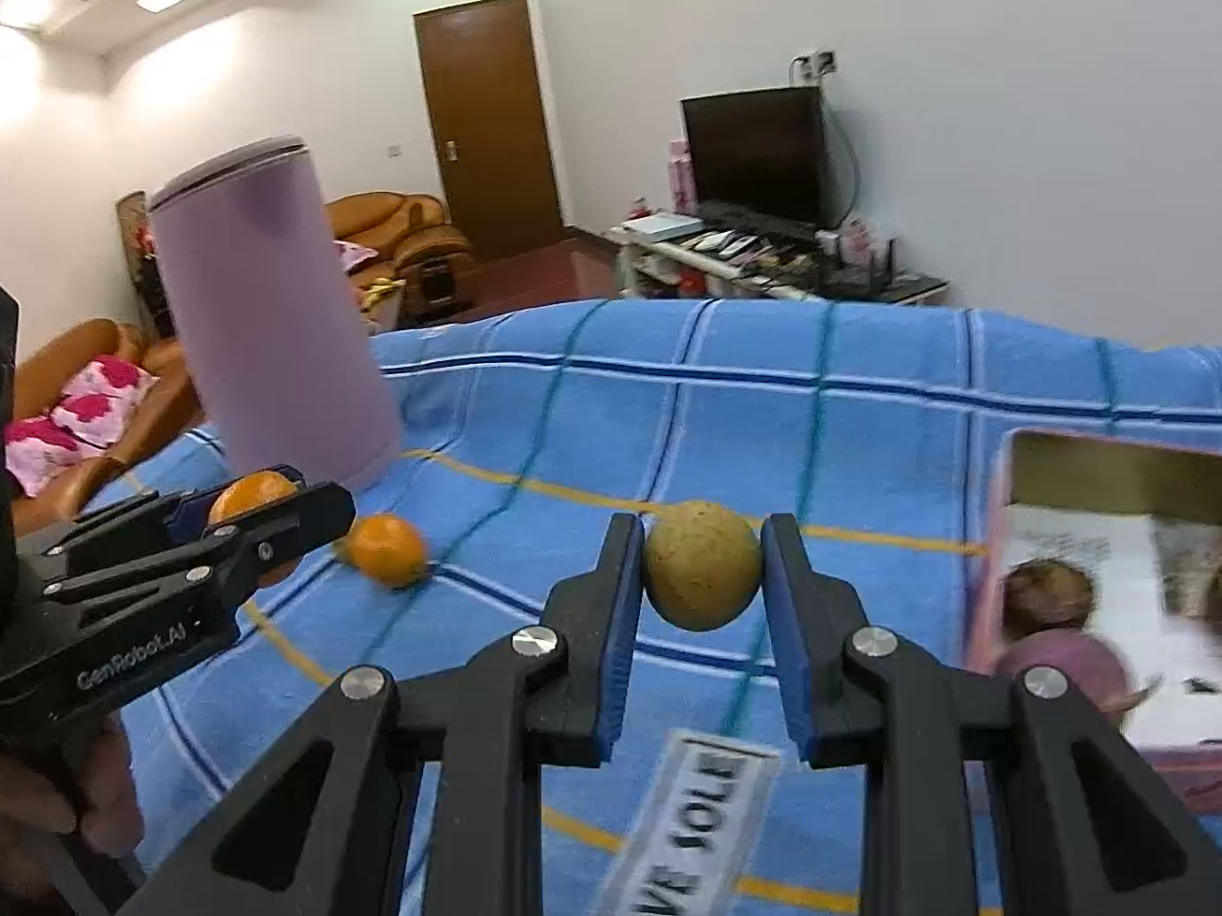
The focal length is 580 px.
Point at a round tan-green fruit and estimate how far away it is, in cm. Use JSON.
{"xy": [703, 563], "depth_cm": 11.1}
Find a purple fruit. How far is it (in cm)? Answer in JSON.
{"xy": [1093, 665], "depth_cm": 11.6}
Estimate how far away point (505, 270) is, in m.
3.915
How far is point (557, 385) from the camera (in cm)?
34.5
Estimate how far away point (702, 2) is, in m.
1.973
